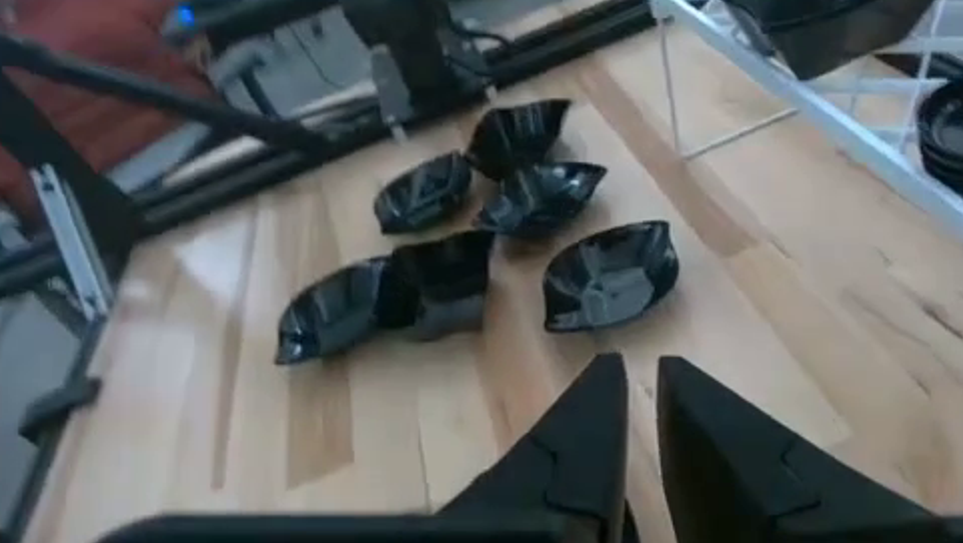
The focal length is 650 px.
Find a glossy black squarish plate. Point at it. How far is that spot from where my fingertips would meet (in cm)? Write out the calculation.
Where the fingertips would meet: pixel (641, 381), depth ≈ 10.9 cm
Glossy black squarish plate: pixel (611, 275), depth ≈ 42.3 cm
Forward = object depth - fingertip depth = 42.3 - 10.9 = 31.4 cm
Right of the fingertips ≈ 1.1 cm
Down from the fingertips ≈ -1.5 cm
Distance = √(forward² + right² + down²) = √(31.4² + 1.1² + (-1.5)²) = 31.5 cm
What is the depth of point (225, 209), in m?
0.688
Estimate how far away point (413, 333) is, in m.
0.446
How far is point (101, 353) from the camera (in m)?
0.547
